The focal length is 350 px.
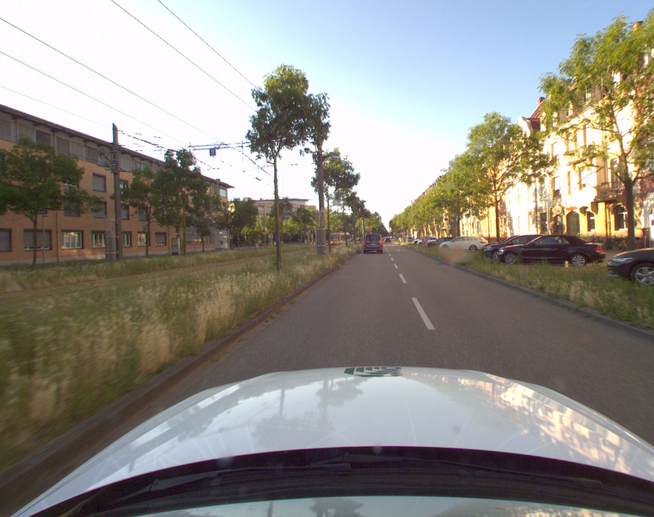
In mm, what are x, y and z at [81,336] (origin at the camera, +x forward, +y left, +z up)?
(4053, 2531, -787)

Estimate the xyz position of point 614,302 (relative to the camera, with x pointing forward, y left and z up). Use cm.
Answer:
(577, -519, -80)

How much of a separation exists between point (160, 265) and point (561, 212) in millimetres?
31712

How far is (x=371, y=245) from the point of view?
32.3 m

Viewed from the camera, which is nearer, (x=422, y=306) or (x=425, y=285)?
(x=422, y=306)

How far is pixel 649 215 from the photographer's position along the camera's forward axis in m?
19.8

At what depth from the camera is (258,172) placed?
2249 cm

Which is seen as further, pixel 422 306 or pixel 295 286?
pixel 295 286

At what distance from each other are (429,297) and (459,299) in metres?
0.81

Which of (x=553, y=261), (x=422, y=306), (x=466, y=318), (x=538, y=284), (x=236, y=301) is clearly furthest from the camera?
(x=553, y=261)

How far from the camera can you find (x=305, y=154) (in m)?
13.7

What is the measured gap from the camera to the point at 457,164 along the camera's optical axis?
23.9 metres

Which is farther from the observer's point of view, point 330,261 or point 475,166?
point 475,166

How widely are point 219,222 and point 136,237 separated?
55.2 feet

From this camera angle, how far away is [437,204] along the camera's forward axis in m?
34.9

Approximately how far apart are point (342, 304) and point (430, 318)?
7.59 ft

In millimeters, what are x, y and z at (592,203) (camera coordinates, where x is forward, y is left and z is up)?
(24150, -20304, 4113)

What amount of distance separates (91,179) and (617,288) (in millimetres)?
50266

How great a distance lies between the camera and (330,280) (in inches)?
507

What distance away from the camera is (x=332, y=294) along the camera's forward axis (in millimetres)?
9586

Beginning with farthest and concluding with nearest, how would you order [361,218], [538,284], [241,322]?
[361,218] → [538,284] → [241,322]

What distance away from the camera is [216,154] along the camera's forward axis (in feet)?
53.5

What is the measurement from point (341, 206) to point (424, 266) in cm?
2149
